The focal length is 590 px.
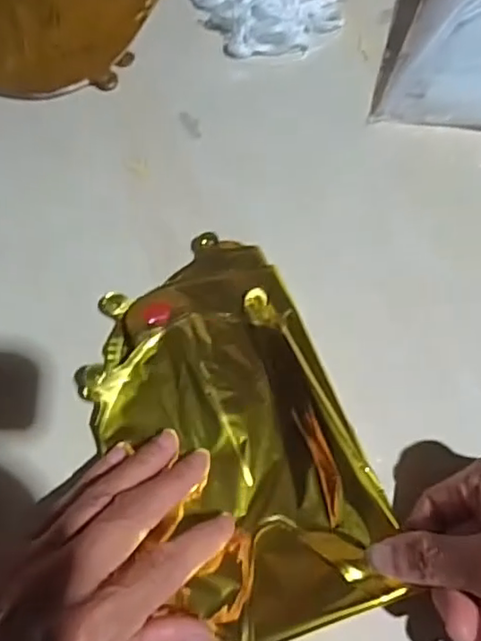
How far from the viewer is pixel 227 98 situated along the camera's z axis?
0.449 m

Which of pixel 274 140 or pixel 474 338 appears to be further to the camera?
pixel 274 140

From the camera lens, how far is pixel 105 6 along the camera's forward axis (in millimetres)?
487

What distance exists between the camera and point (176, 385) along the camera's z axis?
0.333 m

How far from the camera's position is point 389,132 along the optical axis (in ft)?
1.437

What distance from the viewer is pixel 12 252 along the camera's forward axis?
1.268 feet

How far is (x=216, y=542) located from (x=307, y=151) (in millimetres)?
281

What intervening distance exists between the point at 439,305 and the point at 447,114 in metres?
0.148

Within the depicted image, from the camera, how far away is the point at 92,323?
0.363m

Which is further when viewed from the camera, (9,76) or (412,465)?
(9,76)

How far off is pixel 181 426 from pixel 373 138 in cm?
25.6

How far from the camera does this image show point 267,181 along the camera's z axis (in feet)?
1.381

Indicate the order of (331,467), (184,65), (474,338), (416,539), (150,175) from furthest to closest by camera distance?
(184,65) → (150,175) → (474,338) → (331,467) → (416,539)

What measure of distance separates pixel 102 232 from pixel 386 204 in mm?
196

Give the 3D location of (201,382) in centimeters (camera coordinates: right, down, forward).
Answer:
(-2.2, 3.6, 33.5)

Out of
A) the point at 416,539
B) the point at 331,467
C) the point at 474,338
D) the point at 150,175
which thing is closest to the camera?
the point at 416,539

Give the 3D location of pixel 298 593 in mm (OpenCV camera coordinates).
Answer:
(30, 139, 295)

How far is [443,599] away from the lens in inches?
10.60

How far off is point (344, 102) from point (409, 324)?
0.186 meters

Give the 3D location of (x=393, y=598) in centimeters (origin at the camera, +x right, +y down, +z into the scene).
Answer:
(7.5, 13.7, 28.6)

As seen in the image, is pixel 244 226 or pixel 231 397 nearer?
pixel 231 397

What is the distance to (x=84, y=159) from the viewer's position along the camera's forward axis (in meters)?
0.415

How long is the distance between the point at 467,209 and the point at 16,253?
1.011 feet
